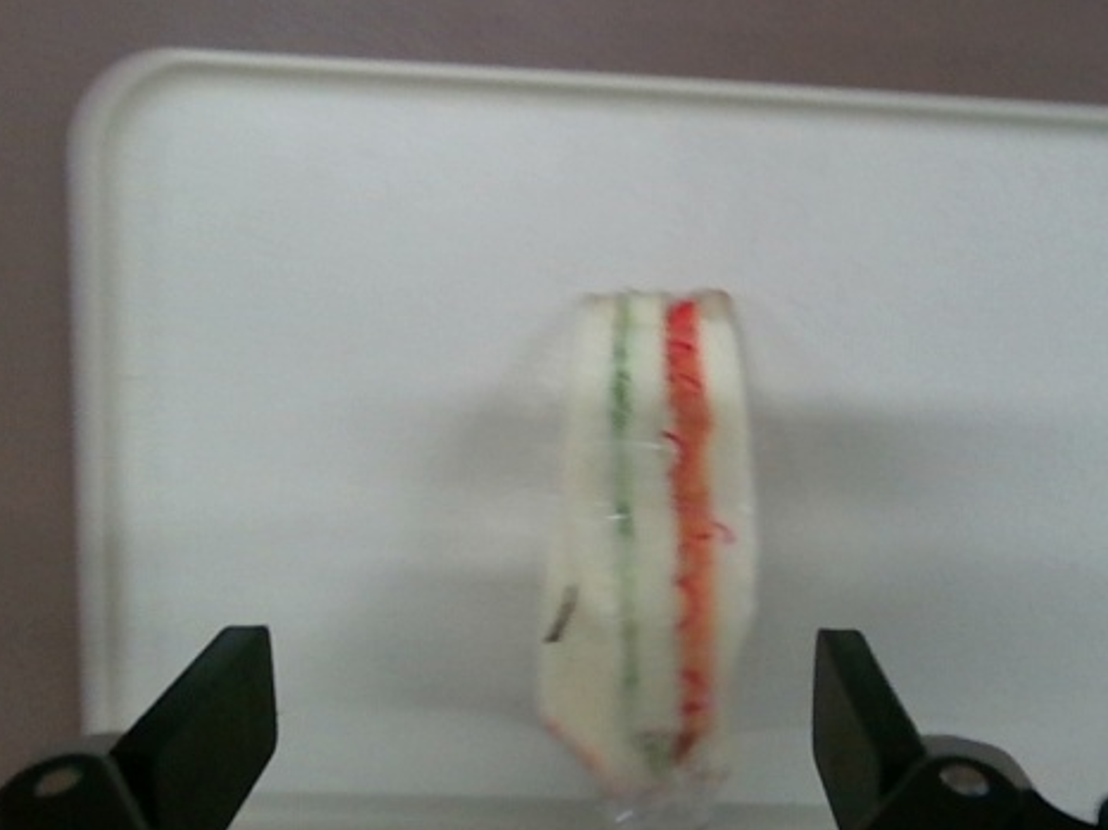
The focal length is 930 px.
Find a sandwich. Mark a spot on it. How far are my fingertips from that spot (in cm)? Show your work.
Where the fingertips would meet: pixel (551, 643), depth ~ 16.3 cm
Sandwich: pixel (647, 550), depth ~ 24.7 cm
Ahead = object depth - fingertip depth = 24.7 - 16.3 = 8.4 cm
Right of the fingertips ~ 2.0 cm
Down from the fingertips ~ 0.2 cm
Distance = sqrt(ahead**2 + right**2 + down**2) = sqrt(8.4**2 + 2.0**2 + 0.2**2) = 8.6 cm
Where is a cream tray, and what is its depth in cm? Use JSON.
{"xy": [305, 360], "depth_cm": 29.6}
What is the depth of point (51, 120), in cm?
28.6
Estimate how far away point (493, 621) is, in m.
0.309
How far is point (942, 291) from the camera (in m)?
0.301
